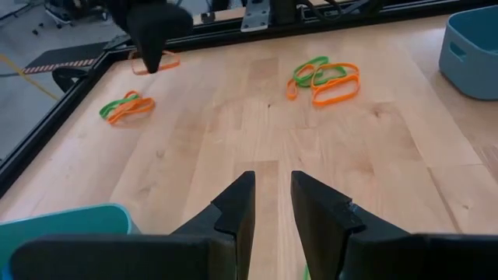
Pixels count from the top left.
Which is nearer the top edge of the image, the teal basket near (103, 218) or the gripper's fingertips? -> The gripper's fingertips are nearer the top of the image than the teal basket near (103, 218).
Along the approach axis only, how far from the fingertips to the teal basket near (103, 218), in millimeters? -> Close to 74 millimeters.
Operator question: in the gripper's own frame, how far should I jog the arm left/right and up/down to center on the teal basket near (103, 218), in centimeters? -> Move 13.1 centimeters to the left and 7.3 centimeters down.
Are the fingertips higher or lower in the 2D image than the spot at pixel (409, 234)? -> In the 2D image, the fingertips appear higher than the spot at pixel (409, 234).
